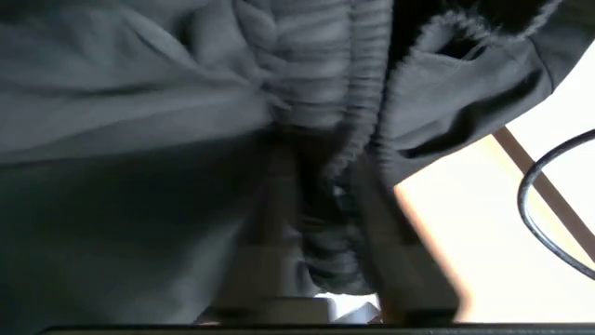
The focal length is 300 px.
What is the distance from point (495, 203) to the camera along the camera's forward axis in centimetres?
134.1

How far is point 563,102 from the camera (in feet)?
3.54

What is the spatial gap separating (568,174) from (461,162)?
381 mm

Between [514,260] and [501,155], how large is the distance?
470 mm

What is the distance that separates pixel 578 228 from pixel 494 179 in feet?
1.21

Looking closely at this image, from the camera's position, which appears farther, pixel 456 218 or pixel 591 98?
pixel 456 218

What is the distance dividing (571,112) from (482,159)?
0.38 meters

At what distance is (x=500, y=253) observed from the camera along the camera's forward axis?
1.27 metres

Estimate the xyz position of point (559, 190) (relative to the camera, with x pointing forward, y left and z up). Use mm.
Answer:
(1266, -1120, -106)

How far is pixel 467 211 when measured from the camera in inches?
52.07

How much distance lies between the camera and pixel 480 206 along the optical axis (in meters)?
1.33

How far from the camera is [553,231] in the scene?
1.33 m

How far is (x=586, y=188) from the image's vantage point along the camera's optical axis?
3.820 feet

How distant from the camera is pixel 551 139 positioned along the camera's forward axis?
118.2 centimetres

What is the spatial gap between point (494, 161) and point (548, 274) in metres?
0.52

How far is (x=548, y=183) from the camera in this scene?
1.29m

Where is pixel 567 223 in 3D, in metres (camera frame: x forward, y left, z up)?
(1.300, -1.187, -0.255)

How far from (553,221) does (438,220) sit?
1.742 ft

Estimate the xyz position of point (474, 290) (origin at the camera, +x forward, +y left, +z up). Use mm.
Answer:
(1221, -735, -513)
